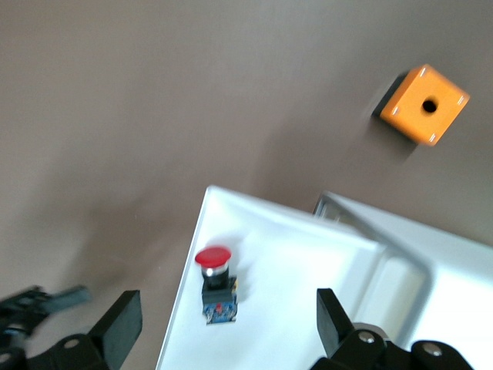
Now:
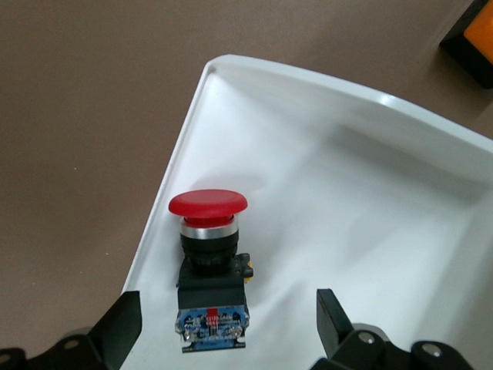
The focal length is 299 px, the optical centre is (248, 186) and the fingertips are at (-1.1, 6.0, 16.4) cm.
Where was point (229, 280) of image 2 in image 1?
[225, 290]
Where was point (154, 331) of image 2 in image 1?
[193, 315]
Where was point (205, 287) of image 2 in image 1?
[215, 296]
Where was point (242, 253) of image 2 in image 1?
[232, 276]
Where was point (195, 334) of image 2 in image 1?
[211, 315]
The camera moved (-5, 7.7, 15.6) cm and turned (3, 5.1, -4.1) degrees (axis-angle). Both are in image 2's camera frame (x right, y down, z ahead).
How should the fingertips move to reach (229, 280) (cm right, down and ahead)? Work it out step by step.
Match in image 1: (225, 290)
Lens distortion: small
Corrected for the turn = (225, 290) rotated by (-3, -5.1, 4.1) degrees = (189, 306)
Parallax in x = 189 - 229 = -40 px
Pixels from centre = 189 - 248 = -59 px
Depth = (focal length * move right - pixels from centre * move ahead) / parallax = (299 * (-5) - (-59) * 15.6) / (-40) = (-1495 - (-920.4)) / (-40) = -574.6 / (-40) = 14.4 cm
Right of the camera = (x - centre x) * depth / focal length = (229 - 248) * 14.4 / 299 = -0.9 cm
Down from the camera = (y - centre y) * depth / focal length = (280 - 186) * 14.4 / 299 = 4.5 cm
Offset = (right, down, depth) - fingertips = (-0.9, 4.5, 14.4) - (-1.1, 6.0, 16.4) = (0.2, -1.5, -2.0) cm
Between the fingers? maybe
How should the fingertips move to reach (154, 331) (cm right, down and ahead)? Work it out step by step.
Match in image 1: (193, 315)
Lens distortion: small
Corrected for the turn = (193, 315) rotated by (-3, -5.1, 4.1) degrees = (153, 332)
Parallax in x = 153 - 154 = -1 px, too small to triangulate
Estimated depth: about 17.9 cm
Right of the camera = (x - centre x) * depth / focal length = (154 - 248) * 17.9 / 299 = -5.6 cm
Down from the camera = (y - centre y) * depth / focal length = (331 - 186) * 17.9 / 299 = 8.7 cm
Offset = (right, down, depth) - fingertips = (-5.6, 8.7, 17.9) - (-1.1, 6.0, 16.4) = (-4.5, 2.7, 1.5) cm
Between the fingers? no
